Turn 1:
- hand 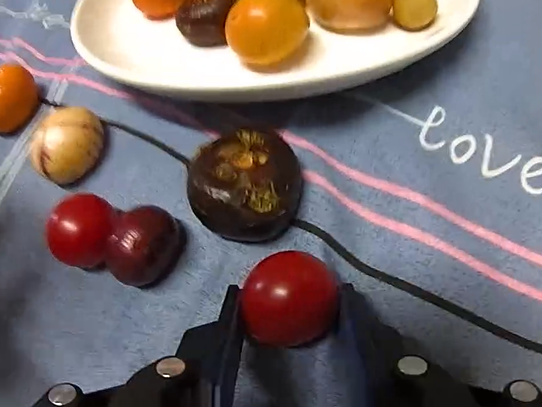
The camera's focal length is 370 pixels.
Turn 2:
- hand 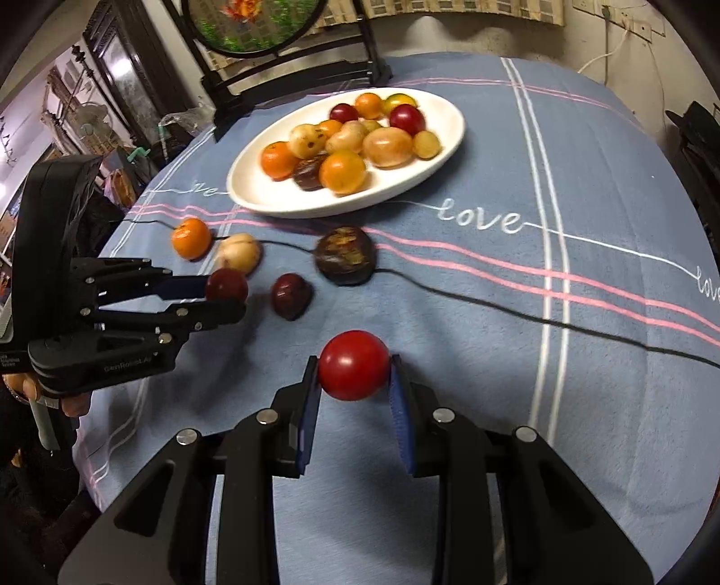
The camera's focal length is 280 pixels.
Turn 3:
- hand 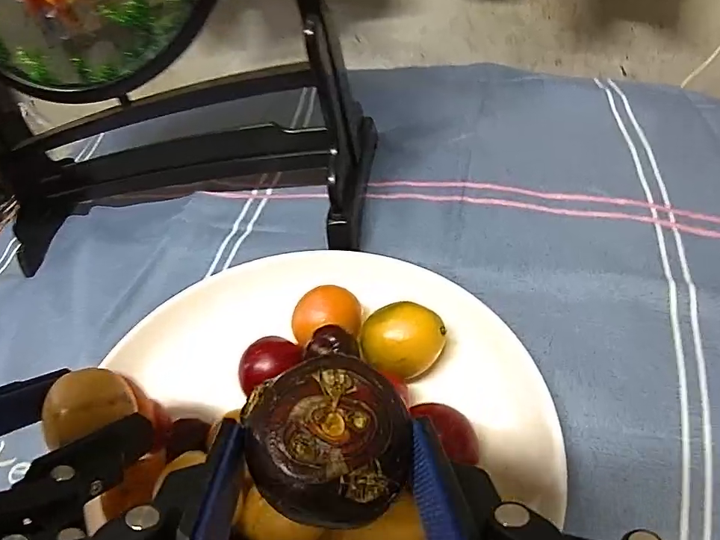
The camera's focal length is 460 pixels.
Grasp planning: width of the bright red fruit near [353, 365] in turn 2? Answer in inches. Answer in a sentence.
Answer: A grasp on the bright red fruit near [353, 365] in turn 2 requires a jaw opening of about 1.2 inches.
